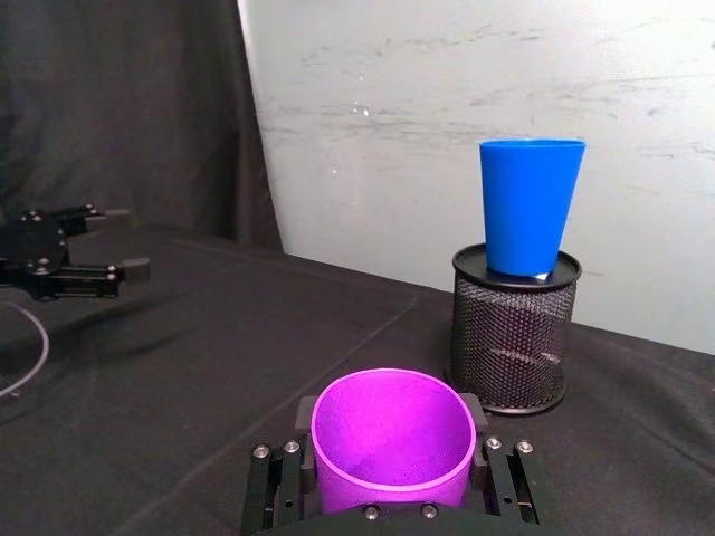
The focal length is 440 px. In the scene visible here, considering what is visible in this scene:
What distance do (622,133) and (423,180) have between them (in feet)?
1.025

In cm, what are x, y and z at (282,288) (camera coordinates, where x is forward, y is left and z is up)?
(52.4, 8.9, -2.4)

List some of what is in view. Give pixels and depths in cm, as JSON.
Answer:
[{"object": "purple cup", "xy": [393, 441], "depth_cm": 17.0}]

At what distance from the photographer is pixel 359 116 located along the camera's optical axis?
829 mm

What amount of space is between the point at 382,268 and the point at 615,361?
58.4 cm

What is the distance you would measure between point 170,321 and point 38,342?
11.9cm

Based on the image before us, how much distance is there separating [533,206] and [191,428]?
266mm

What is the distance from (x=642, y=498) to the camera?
235 mm

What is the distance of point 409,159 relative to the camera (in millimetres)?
788

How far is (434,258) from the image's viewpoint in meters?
0.823

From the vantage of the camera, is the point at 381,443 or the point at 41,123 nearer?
the point at 381,443

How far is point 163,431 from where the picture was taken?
297 mm

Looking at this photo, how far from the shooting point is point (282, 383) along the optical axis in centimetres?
34.6

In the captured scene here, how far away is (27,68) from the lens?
25.96 inches

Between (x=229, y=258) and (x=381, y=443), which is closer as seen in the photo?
(x=381, y=443)

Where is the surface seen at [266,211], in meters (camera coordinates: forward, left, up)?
(0.989, 0.203, 0.128)

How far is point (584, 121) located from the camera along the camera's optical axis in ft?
1.954

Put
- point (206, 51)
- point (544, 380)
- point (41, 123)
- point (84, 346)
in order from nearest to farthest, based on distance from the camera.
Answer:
point (544, 380) < point (84, 346) < point (41, 123) < point (206, 51)
